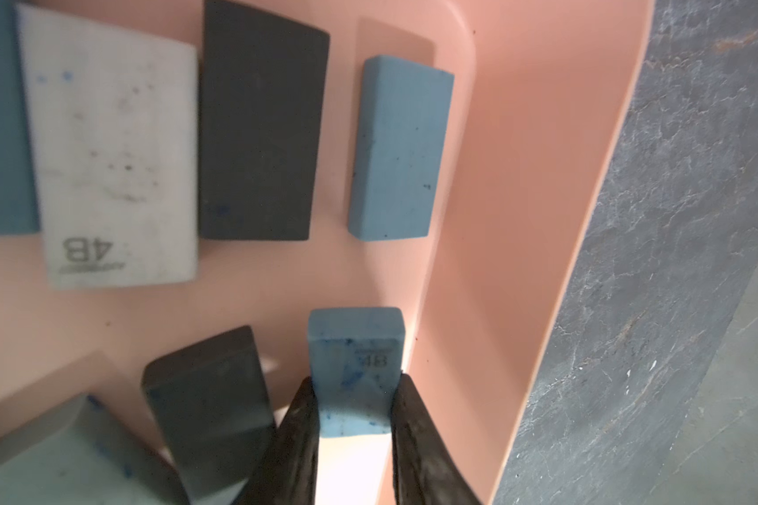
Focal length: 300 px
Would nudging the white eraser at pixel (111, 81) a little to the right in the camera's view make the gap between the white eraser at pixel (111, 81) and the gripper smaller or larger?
smaller

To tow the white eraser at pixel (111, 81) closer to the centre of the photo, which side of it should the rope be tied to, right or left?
right

